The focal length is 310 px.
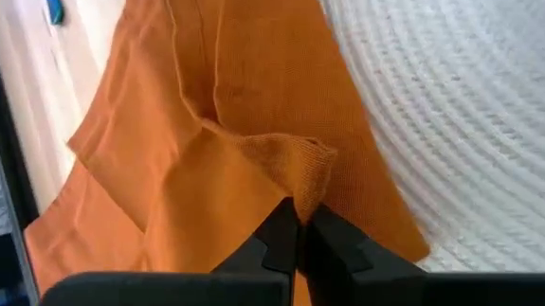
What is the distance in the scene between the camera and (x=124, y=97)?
0.210 m

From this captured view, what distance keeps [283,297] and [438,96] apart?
0.337 ft

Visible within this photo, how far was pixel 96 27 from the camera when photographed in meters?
0.232

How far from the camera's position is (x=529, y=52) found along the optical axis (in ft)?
0.314

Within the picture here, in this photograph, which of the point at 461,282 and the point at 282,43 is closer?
the point at 461,282

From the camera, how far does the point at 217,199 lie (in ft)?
0.539

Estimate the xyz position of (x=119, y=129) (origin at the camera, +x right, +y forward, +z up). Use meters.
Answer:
(-0.107, 0.215, 0.017)

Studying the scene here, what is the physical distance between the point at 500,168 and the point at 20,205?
16.13 inches

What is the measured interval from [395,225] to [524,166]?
46mm

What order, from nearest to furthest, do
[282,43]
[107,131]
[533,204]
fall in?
[533,204] < [282,43] < [107,131]

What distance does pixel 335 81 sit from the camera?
130 mm

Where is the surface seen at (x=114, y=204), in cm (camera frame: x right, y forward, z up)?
(-11.7, 22.5, -3.8)

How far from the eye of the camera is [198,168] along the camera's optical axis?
17.1 cm

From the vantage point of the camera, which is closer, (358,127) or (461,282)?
(461,282)

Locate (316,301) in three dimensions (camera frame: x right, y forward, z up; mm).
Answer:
(12, 85, -42)

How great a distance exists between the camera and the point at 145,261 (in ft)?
0.671

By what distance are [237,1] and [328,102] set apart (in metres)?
0.067

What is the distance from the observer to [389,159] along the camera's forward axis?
12.2 cm

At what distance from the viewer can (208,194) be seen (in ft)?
0.550

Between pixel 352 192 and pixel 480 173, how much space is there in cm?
4.5

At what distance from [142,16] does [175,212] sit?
127 millimetres

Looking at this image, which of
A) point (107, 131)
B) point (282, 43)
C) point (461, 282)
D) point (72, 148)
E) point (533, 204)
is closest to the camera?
point (461, 282)
